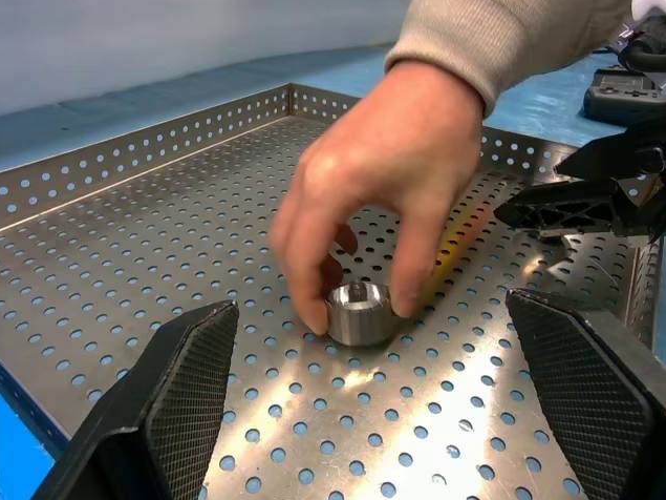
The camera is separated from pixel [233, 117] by 43.8 cm.
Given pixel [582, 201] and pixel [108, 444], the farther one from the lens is pixel [582, 201].
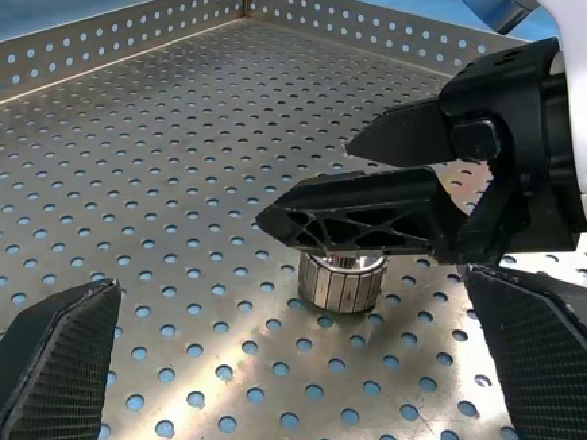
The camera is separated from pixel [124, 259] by 24.7 cm.
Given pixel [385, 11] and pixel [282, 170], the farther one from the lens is pixel [385, 11].
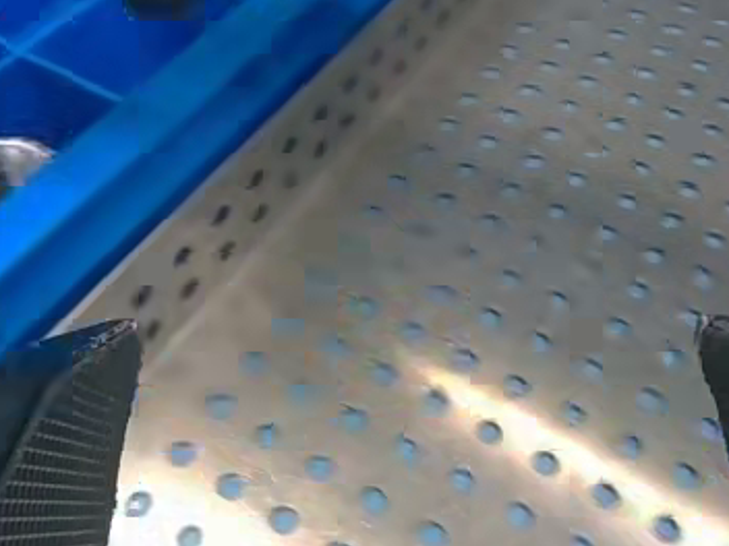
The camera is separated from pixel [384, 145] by 30.8 cm.
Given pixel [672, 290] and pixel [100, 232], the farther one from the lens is pixel [672, 290].
